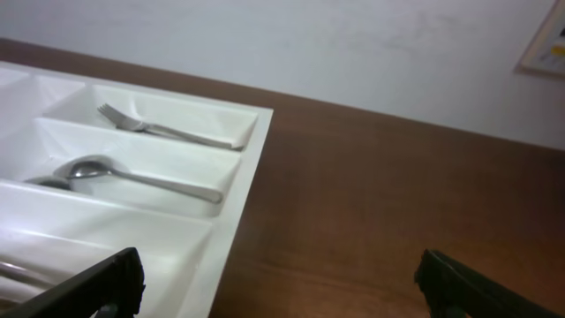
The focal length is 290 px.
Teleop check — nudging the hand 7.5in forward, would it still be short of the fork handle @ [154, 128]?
yes
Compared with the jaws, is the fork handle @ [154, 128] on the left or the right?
left
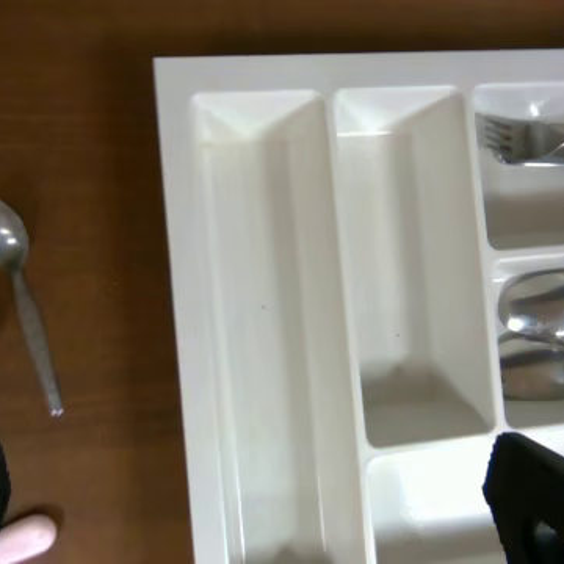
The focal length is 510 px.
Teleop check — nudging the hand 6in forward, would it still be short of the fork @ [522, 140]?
yes
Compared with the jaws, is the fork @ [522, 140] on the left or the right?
right
